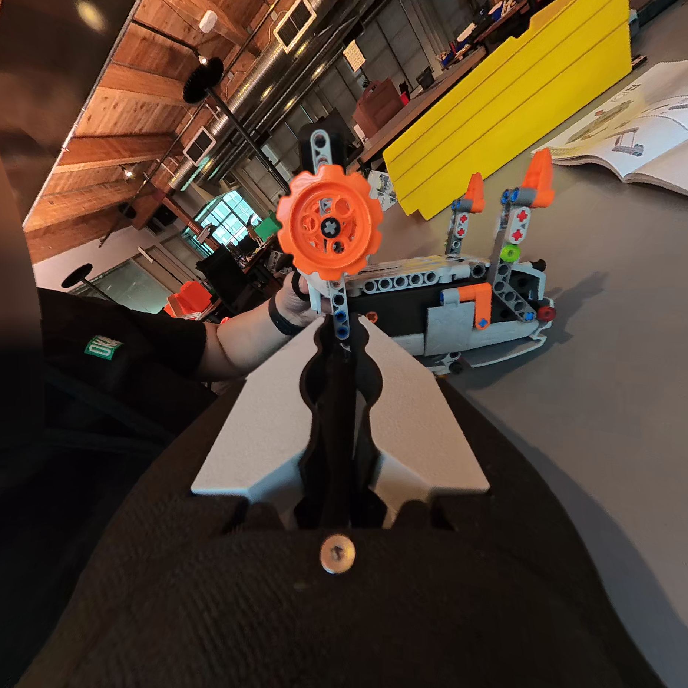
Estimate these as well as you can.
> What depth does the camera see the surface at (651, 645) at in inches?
The estimated depth of the surface at (651, 645) from the camera is 3.3 in.
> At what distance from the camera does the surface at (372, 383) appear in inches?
Looking through the camera, the surface at (372, 383) is about 3.9 in away.
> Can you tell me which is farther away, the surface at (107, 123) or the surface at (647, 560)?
Comparing the surface at (107, 123) with the surface at (647, 560), the object at greater depth is the surface at (107, 123).
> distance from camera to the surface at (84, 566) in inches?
The depth of the surface at (84, 566) is 7.6 in.
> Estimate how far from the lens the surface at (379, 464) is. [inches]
The distance from the camera to the surface at (379, 464) is 2.8 in.
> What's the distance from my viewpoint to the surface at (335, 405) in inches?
The estimated depth of the surface at (335, 405) from the camera is 9.6 in.
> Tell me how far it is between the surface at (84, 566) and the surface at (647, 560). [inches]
The distance from the surface at (84, 566) to the surface at (647, 560) is 11.5 in.
